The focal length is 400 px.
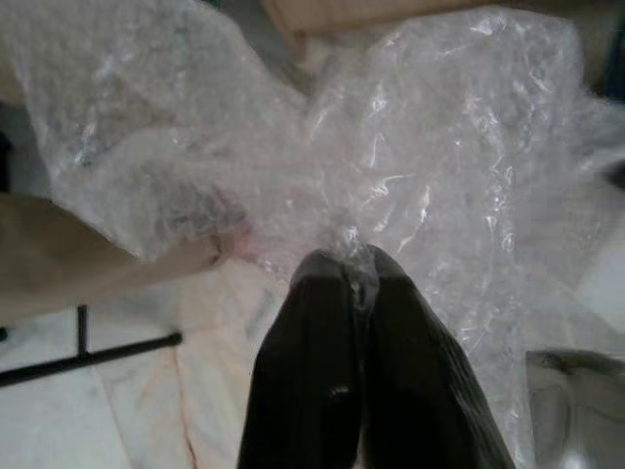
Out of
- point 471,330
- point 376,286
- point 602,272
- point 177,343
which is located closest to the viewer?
point 376,286

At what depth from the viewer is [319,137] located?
0.108 metres

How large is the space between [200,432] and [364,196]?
0.751 meters

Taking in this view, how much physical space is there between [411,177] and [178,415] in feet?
2.520

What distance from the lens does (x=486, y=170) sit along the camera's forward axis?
119 millimetres

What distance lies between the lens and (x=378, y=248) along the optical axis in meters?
0.089

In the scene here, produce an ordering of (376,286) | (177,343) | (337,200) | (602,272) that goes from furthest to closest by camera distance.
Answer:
(177,343), (602,272), (337,200), (376,286)

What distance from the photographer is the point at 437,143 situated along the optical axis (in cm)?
11.5

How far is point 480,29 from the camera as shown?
11.4 cm

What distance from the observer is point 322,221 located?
0.328ft

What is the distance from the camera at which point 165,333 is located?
0.748 meters

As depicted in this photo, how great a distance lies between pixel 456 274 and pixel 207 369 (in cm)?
68.8

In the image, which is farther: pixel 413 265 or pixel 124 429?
pixel 124 429

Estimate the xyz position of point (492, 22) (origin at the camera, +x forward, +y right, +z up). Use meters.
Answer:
(0.115, 0.052, 0.062)

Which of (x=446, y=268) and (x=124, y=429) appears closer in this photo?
(x=446, y=268)

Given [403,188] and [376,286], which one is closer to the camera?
[376,286]

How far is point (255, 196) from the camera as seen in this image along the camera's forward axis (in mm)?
107

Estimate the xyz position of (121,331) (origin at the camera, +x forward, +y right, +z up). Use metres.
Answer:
(0.773, -0.380, -0.189)

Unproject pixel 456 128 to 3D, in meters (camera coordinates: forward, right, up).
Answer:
(0.117, 0.042, 0.032)

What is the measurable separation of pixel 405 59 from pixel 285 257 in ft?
0.215

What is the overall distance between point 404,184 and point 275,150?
37mm

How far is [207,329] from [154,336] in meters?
0.113

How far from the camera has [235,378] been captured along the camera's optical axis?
0.708 meters
